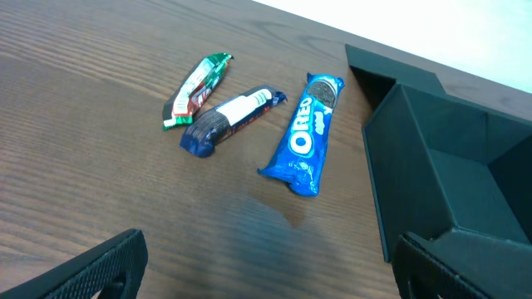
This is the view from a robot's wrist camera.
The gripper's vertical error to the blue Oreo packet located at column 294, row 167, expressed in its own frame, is 5.1 cm down.
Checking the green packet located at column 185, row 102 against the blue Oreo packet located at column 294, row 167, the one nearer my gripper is the blue Oreo packet.
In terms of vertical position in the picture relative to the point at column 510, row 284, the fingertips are further up.
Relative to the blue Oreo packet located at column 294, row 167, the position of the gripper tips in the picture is lower.
